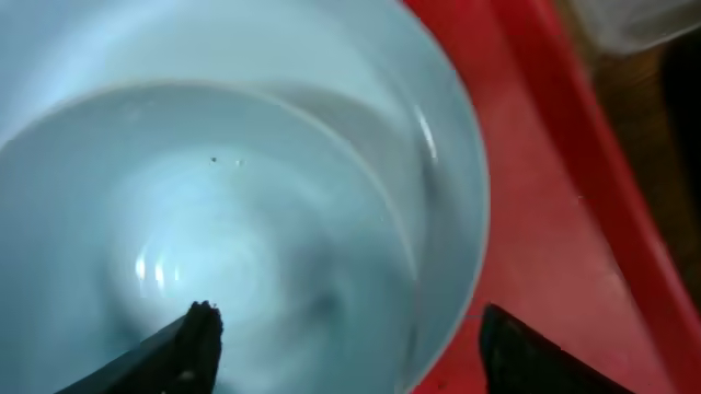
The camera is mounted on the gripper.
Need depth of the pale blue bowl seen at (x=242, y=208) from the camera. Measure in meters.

0.14

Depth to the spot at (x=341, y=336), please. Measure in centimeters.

15

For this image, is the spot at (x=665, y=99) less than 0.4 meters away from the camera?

yes

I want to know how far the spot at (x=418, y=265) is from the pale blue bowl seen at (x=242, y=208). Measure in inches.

3

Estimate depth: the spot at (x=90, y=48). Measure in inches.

5

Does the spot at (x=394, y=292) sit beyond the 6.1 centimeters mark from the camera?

yes

